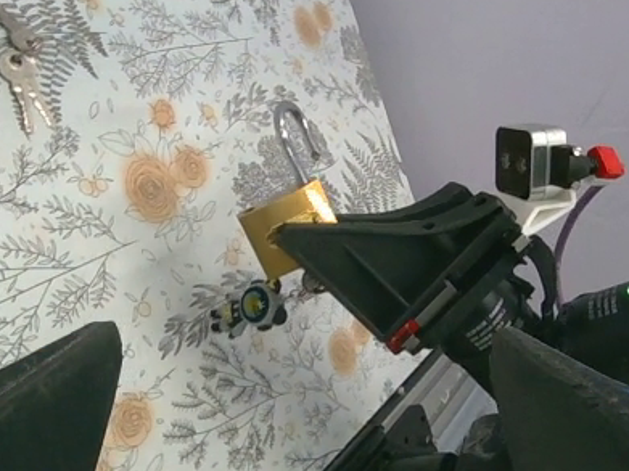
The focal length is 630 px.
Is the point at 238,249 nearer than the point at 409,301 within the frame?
No

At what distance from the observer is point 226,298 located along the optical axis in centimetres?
42.5

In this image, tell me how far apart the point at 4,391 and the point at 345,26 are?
0.623 metres

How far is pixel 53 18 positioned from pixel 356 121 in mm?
336

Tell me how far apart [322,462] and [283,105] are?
0.945 ft

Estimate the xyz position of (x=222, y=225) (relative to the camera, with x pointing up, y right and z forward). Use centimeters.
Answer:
(0.6, -6.4, 44.0)

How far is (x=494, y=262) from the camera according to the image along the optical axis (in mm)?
337

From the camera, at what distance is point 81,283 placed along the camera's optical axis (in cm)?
33.7

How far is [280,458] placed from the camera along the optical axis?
17.02 inches

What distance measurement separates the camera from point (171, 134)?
42.0 cm

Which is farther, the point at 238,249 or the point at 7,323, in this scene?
the point at 238,249

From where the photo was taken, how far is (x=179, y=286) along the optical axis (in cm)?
39.3

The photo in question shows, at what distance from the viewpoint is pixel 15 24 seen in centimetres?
33.9

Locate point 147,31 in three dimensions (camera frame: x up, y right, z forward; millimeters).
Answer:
(136, -111, 424)

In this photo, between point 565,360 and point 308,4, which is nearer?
point 565,360

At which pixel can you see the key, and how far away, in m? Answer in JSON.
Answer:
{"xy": [253, 307], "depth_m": 0.356}

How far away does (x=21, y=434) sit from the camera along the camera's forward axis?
0.100 meters

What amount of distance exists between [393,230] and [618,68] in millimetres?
409
